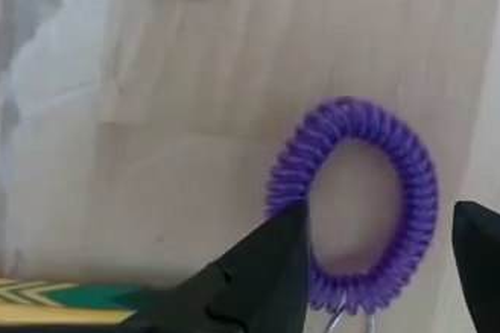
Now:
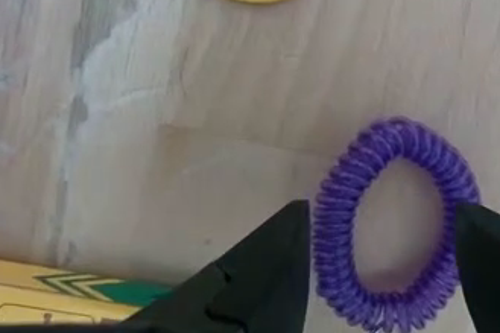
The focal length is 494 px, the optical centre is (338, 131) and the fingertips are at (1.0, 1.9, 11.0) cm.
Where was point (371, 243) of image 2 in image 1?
[326, 225]
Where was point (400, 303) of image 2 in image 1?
[363, 284]
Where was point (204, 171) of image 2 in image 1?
[149, 167]
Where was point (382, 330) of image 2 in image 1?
[346, 312]
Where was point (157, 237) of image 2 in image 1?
[107, 239]
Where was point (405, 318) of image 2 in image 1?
[368, 299]
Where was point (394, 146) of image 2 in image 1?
[341, 127]
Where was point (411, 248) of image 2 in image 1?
[369, 228]
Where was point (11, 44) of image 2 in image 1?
out of view
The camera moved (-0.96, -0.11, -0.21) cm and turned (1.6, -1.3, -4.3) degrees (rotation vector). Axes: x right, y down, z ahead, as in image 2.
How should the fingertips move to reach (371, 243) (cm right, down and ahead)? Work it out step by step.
Same point in image 1: (326, 225)
Lens distortion: small
Without the rotation = (326, 225) rotated by (-1.6, 1.3, 4.3) degrees = (330, 239)
Parallax in x = 330 - 371 = -41 px
Pixels from centre = 330 - 338 = -8 px
Depth = (focal length · move right - pixels from centre · move ahead) / parallax = (494 · (-0.96) - (-8) · (-0.21)) / (-41) = (-474.24 - 1.68) / (-41) = -475.92 / (-41) = 11.6 cm
Right of the camera = (x - centre x) · depth / focal length = (371 - 338) · 11.6 / 494 = 0.8 cm
Down from the camera = (y - centre y) · depth / focal length = (243 - 131) · 11.6 / 494 = 2.6 cm
From the fingertips = (right, down, depth) - fingertips = (0.8, 2.6, 11.6) - (1.0, 1.9, 11.0) = (-0.2, 0.7, 0.6) cm
If I closed now, would that point be between the fingertips? yes
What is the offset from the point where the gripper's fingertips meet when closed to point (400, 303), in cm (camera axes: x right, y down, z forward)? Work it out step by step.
Same point in image 1: (363, 284)
Lens distortion: small
Without the rotation = (363, 284) rotated by (-1.6, 1.3, 4.3) degrees = (362, 301)
Parallax in x = 362 - 400 = -38 px
Pixels from centre = 362 - 338 = 24 px
Depth = (focal length · move right - pixels from centre · move ahead) / parallax = (494 · (-0.96) - 24 · (-0.21)) / (-38) = (-474.24 - (-5.04)) / (-38) = -469.2 / (-38) = 12.3 cm
Right of the camera = (x - centre x) · depth / focal length = (400 - 338) · 12.3 / 494 = 1.5 cm
Down from the camera = (y - centre y) · depth / focal length = (303 - 131) · 12.3 / 494 = 4.3 cm
From the fingertips = (right, down, depth) - fingertips = (1.5, 4.3, 12.3) - (1.0, 1.9, 11.0) = (0.5, 2.4, 1.3) cm
If I closed now, would that point be between the fingertips? no
